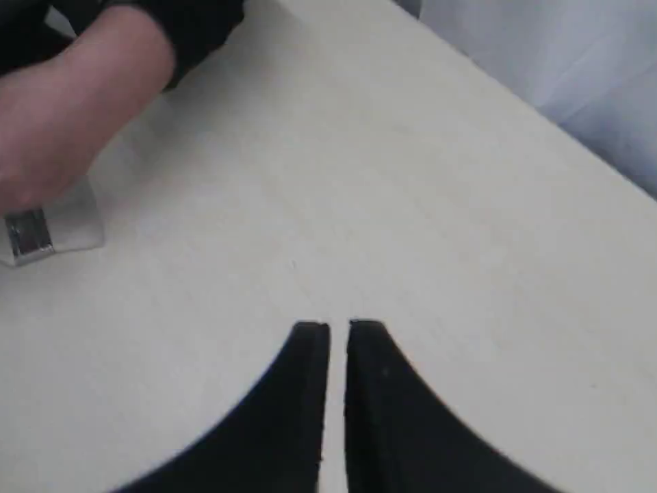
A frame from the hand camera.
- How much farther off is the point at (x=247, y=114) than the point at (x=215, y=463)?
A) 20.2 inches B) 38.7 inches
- A
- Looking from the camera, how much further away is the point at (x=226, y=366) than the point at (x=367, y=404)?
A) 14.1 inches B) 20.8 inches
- A
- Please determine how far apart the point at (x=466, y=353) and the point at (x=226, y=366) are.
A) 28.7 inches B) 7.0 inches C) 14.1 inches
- B
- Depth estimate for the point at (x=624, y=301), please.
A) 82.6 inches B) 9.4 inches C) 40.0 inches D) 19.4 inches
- D
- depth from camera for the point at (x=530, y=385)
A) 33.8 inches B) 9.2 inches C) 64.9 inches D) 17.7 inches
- D
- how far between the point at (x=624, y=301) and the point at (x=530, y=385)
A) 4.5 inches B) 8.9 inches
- A
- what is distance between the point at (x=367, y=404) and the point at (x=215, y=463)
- 1.0 inches
